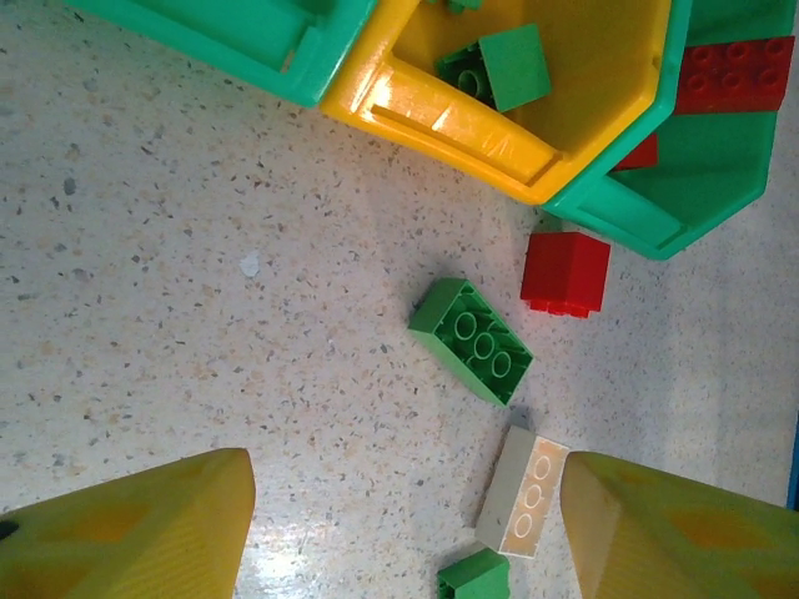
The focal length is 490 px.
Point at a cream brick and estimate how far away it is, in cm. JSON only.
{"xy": [522, 489], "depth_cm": 25.9}
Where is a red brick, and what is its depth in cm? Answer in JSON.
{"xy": [567, 273], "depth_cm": 25.4}
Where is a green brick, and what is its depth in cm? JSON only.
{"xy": [472, 340], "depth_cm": 23.2}
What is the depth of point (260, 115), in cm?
18.8
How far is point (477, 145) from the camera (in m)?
0.20
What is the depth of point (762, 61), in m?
0.25
